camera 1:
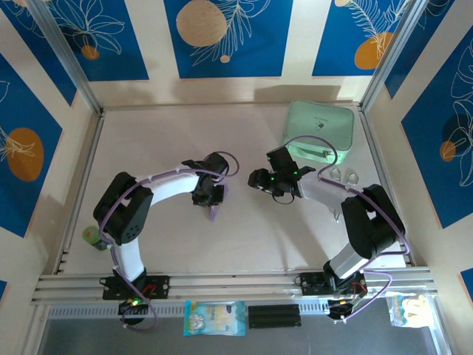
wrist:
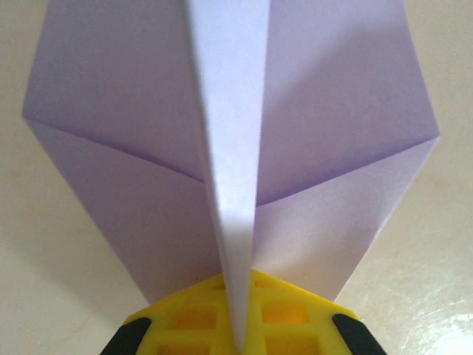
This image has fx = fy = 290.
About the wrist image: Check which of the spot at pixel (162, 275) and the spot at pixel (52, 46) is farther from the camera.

The spot at pixel (162, 275).

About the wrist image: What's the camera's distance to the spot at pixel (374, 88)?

Approximately 8.7 cm.

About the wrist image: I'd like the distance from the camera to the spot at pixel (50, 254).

Approximately 9.1 cm.

